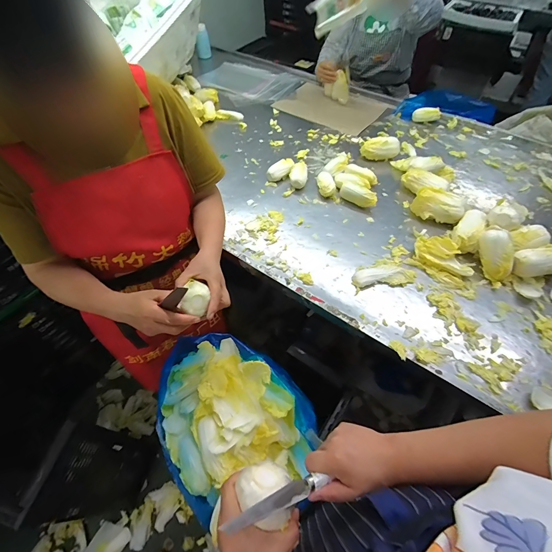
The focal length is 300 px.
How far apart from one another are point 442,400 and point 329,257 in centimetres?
62.9

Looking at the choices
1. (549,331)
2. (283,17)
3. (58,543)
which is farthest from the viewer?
(283,17)

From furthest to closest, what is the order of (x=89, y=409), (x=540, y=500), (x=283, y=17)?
(x=283, y=17) → (x=89, y=409) → (x=540, y=500)

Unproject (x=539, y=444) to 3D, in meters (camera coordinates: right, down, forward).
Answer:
(0.285, 0.182, 0.329)

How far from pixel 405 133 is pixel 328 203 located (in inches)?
21.82

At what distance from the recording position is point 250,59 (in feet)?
5.07

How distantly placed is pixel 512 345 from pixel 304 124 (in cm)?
105.6

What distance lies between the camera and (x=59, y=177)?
51.2 cm

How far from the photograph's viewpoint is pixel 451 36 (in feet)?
6.48

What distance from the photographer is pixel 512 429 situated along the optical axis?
35.0 cm

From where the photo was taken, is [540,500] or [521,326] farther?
[521,326]

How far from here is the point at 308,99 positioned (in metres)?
1.40

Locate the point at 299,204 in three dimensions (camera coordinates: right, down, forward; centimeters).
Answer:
(7.5, -22.7, 96.7)

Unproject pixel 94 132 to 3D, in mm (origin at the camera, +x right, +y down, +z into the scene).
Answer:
(-312, -246, 522)

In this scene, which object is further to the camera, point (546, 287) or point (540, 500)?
point (546, 287)

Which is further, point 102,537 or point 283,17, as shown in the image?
point 283,17

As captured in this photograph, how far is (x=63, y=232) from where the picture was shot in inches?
21.61

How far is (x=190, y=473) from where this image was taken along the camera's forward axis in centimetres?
62.3

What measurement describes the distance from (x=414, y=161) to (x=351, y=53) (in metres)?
0.73

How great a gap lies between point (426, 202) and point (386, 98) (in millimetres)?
698

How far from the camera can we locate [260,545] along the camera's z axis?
35.8 cm

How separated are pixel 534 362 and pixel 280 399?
1.854 feet

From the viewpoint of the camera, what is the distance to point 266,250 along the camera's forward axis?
0.84 metres
